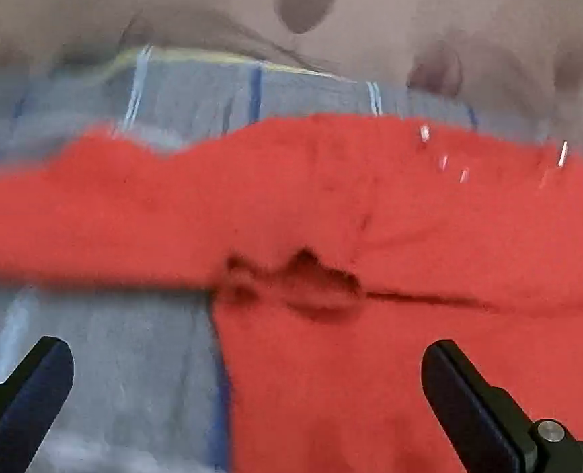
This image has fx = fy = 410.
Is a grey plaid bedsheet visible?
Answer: Yes
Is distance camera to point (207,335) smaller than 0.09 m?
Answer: No
